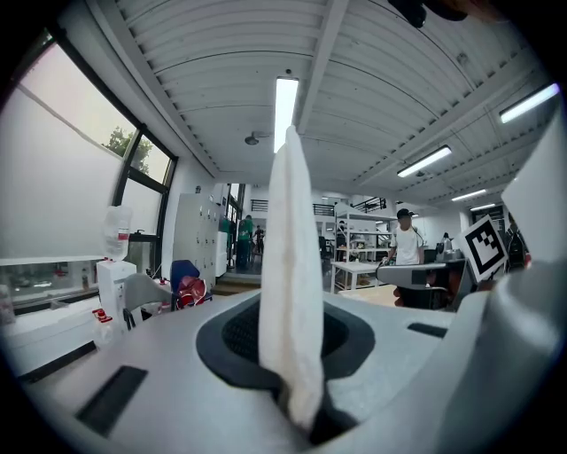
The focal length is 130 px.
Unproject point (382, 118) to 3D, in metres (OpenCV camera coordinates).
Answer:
(1.410, -1.505, 1.324)

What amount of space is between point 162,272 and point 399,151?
15.599 feet

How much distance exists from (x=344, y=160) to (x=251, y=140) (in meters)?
2.001

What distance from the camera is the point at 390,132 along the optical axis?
60.34 inches

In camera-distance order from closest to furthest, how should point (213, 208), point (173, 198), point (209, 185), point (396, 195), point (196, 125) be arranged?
1. point (196, 125)
2. point (173, 198)
3. point (213, 208)
4. point (209, 185)
5. point (396, 195)

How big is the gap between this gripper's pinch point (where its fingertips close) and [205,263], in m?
2.541

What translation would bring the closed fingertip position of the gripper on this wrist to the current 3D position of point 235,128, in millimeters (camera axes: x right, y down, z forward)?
(-749, -1565, 1652)

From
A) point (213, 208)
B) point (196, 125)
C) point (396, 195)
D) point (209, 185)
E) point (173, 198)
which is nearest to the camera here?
point (196, 125)

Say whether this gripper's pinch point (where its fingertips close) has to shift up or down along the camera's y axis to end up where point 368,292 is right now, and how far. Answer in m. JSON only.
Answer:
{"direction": "down", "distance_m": 0.501}

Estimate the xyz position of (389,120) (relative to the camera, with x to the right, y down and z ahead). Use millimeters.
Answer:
(1533, -1503, 1312)

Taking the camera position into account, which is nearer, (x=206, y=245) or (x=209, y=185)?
(x=206, y=245)

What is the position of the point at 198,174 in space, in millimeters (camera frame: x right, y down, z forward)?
(-1736, -1035, 2384)

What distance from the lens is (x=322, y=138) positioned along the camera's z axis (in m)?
1.952

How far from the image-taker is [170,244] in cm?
178.5

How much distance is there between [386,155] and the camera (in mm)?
2029

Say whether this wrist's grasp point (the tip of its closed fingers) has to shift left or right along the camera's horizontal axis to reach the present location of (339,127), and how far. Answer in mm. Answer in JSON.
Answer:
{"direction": "right", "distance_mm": 861}

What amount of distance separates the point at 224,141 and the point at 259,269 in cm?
330.3

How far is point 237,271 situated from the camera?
129.22 inches

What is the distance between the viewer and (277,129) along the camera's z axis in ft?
4.715

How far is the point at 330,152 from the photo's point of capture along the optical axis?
234.8cm

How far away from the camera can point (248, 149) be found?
91.90 inches

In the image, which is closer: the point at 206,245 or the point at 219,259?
the point at 206,245

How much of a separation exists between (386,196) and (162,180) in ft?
18.917

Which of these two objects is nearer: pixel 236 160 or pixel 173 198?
pixel 173 198

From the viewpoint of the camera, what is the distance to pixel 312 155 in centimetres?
249.5

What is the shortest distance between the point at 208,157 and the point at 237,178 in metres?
0.910

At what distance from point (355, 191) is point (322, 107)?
2769 millimetres
